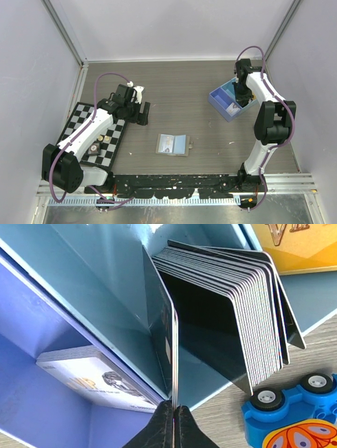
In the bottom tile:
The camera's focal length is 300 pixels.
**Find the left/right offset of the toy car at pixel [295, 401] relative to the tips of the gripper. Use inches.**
4.2 inches to the right, roughly.

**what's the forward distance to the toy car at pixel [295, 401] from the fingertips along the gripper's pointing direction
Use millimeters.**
About 67 millimeters.

